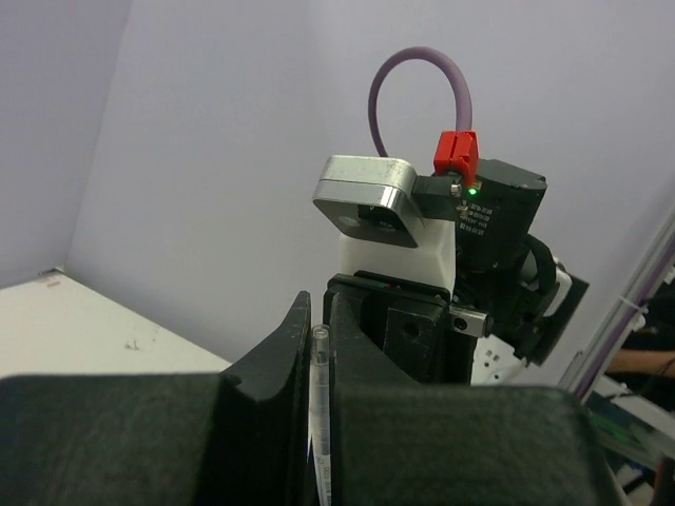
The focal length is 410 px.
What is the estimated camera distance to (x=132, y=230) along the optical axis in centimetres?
86.7

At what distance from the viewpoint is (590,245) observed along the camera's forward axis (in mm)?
680

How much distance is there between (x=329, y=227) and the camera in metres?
0.776

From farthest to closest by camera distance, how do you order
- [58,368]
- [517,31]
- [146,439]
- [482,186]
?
[517,31] → [58,368] → [482,186] → [146,439]

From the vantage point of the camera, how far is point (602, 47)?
62.0cm

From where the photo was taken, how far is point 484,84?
66.8cm

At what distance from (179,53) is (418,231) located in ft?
2.582

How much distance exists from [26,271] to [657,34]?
1180 millimetres

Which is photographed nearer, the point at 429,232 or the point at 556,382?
the point at 429,232

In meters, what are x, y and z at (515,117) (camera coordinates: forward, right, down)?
(0.667, 0.279, -0.226)

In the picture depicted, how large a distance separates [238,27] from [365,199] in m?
0.728

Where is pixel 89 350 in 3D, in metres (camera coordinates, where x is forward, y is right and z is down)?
(0.661, -0.414, 0.153)

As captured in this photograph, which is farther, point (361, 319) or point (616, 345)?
point (616, 345)

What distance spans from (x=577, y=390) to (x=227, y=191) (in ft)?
2.406

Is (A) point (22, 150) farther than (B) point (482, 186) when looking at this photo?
Yes

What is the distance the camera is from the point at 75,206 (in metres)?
0.866

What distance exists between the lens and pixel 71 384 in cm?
3.7

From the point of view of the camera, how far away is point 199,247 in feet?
2.757

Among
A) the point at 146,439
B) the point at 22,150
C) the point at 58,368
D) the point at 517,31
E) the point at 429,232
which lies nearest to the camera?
the point at 146,439

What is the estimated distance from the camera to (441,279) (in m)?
0.187

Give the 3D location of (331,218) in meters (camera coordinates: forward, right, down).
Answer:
(0.187, -0.006, -0.017)

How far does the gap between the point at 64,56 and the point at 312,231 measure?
0.517 meters

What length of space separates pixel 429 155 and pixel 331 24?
283 millimetres
